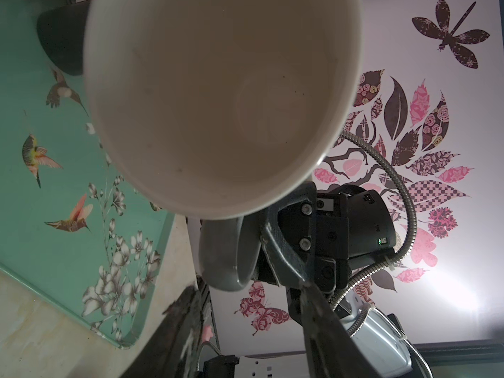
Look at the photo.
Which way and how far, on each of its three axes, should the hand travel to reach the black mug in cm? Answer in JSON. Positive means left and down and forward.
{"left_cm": 23.3, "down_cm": -10.1, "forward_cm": 28.3}
